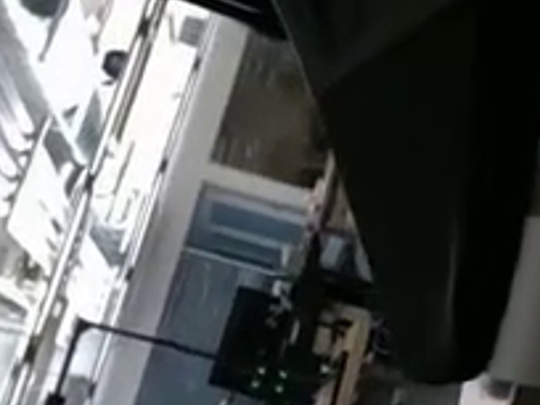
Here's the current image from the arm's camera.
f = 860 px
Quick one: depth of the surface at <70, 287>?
About 4772 millimetres.
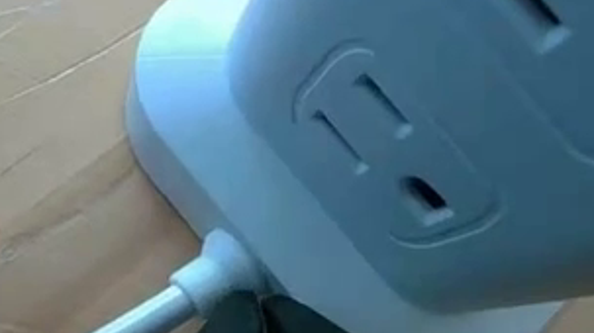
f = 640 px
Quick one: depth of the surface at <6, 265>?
About 108 millimetres.
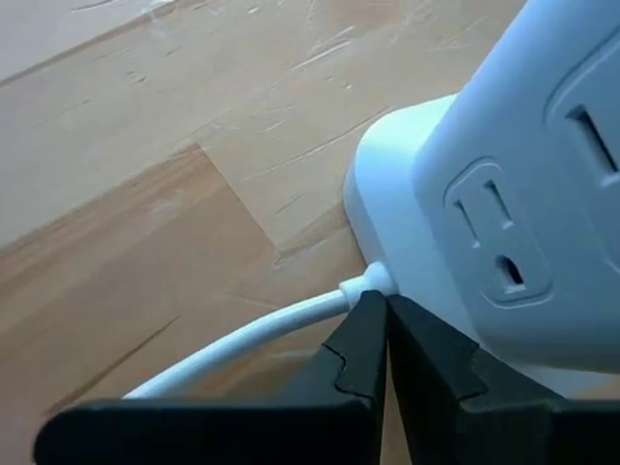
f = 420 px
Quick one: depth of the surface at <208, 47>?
About 137 millimetres.
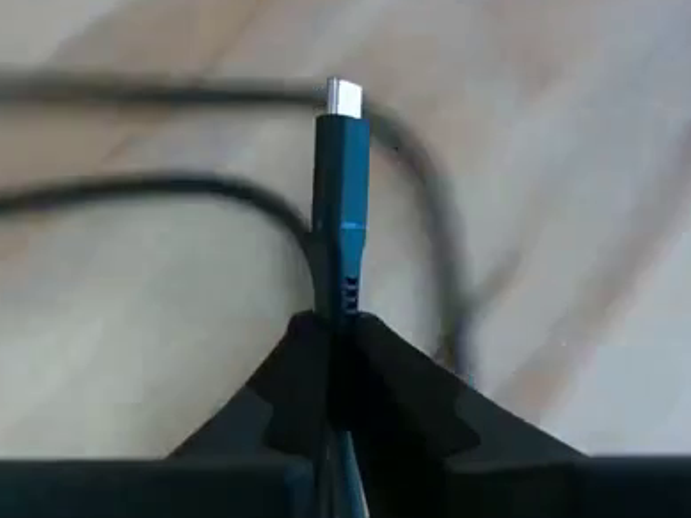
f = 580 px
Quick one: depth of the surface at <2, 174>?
About 115 millimetres.
